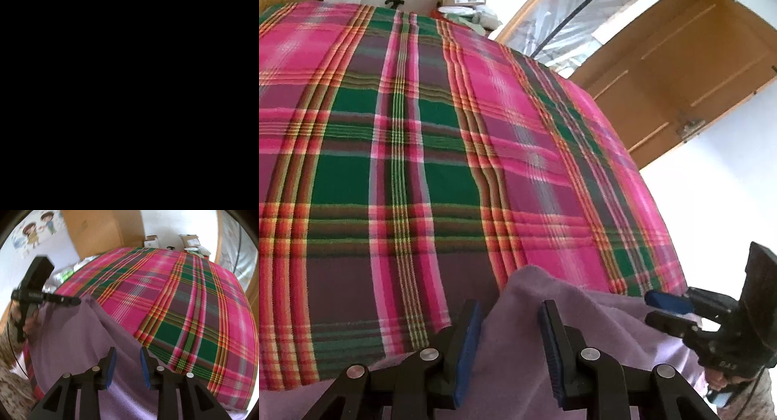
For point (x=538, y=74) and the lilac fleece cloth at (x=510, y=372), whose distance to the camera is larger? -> Point (x=538, y=74)
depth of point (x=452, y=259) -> 0.144m
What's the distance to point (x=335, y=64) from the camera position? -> 0.159m
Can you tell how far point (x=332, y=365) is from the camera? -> 0.074m
